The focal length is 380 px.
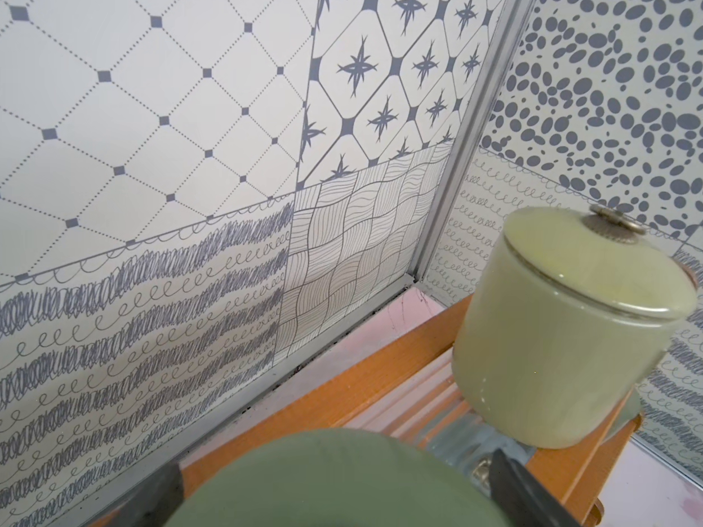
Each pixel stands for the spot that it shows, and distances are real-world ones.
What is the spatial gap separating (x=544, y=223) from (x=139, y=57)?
0.242 metres

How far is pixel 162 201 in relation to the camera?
0.933 feet

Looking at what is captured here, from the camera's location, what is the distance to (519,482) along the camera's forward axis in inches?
3.36

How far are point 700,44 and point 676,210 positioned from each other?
188mm

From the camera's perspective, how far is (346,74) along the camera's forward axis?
1.228ft

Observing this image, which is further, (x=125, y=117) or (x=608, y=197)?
(x=608, y=197)

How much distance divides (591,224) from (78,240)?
0.983 feet

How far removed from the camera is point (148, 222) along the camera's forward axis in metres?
0.284

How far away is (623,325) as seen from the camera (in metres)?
0.145

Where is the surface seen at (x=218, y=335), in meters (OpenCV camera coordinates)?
(-0.149, 0.075, 0.416)

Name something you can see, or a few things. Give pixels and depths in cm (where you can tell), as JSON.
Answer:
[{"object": "sage green tea canister", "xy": [331, 498]}, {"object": "cream canister", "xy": [565, 339], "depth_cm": 15.5}]

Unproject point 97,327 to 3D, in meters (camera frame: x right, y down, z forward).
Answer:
(-0.202, 0.048, 0.293)

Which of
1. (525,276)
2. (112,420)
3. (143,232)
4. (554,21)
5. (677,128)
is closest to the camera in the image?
(525,276)

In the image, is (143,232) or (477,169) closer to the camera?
(143,232)

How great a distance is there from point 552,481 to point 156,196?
29.5 centimetres

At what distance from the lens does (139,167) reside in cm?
25.8

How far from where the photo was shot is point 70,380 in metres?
0.297

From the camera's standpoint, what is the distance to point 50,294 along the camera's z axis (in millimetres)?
253
